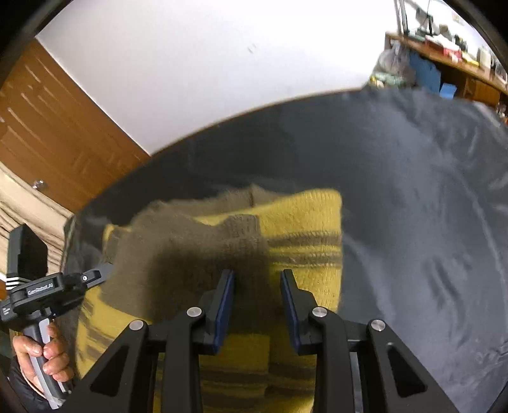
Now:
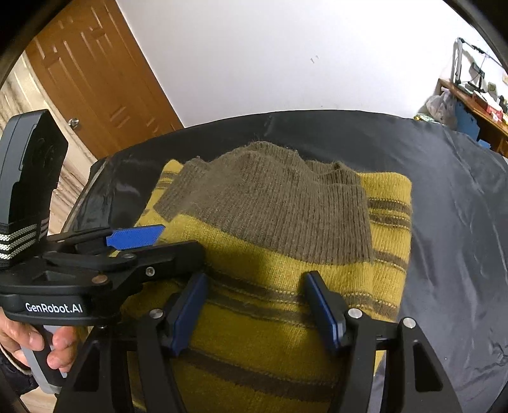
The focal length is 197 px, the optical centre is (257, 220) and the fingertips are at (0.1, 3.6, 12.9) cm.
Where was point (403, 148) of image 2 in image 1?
[341, 136]
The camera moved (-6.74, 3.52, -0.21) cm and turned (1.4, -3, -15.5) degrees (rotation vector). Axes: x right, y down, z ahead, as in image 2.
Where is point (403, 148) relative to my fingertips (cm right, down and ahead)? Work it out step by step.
In image 1: (341, 136)
Lens distortion: too large to triangulate
Depth: about 20.3 cm
Right of the camera: about 20.2 cm
Down from the camera: about -10.0 cm
From the fingertips = (right, down, depth) - fingertips = (20.2, -10.0, 20.3) - (0.1, 3.6, 12.9) = (20.1, -13.6, 7.4) cm
Is that point where the fingertips would close? no
